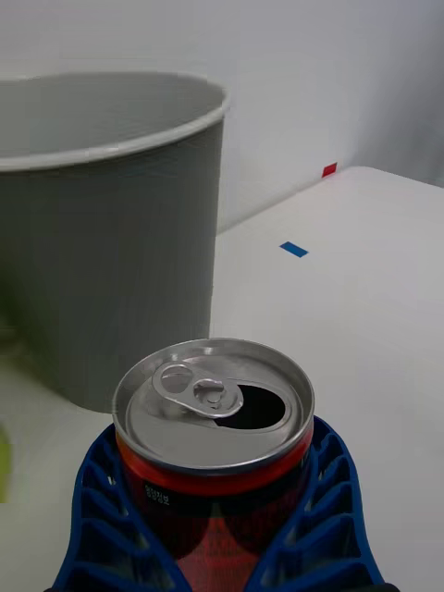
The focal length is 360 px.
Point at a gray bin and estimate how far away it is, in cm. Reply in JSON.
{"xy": [108, 216], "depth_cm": 18.0}
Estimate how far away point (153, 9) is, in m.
0.33
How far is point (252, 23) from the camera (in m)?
0.41
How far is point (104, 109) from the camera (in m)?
0.31
